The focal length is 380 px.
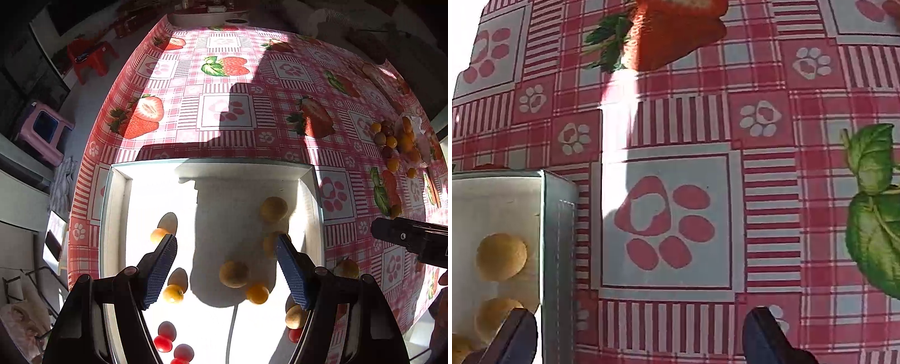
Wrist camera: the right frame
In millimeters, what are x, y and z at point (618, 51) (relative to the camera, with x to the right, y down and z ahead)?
(-31, -73, 200)

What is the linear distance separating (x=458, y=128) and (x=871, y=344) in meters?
0.270

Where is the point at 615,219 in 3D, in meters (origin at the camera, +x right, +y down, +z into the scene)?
(-0.030, 0.018, 0.182)

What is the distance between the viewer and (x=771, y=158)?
0.170m

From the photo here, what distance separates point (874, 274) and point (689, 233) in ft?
0.288

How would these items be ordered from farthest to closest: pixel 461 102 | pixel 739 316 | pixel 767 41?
pixel 461 102
pixel 767 41
pixel 739 316

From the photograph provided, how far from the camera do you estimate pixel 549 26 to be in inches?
8.53

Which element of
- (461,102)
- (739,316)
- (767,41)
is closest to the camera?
(739,316)

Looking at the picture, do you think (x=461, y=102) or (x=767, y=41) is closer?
(x=767, y=41)

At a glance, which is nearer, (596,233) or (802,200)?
(802,200)

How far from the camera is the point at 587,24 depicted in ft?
0.689

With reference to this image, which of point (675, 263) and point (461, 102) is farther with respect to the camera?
point (461, 102)

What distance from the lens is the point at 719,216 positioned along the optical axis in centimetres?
17.1

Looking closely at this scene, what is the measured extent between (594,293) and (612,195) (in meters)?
0.050

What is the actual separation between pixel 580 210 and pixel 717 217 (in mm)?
70

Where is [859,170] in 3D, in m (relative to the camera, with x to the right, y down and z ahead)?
(0.084, -0.006, 0.158)

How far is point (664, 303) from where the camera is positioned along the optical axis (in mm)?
169

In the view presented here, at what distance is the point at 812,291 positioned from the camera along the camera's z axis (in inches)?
6.06

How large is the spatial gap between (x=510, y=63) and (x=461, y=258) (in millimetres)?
128

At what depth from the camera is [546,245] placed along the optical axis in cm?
15.3

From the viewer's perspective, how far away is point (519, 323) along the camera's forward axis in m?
0.097

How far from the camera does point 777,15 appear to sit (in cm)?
18.1

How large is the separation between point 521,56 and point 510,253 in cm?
12.5
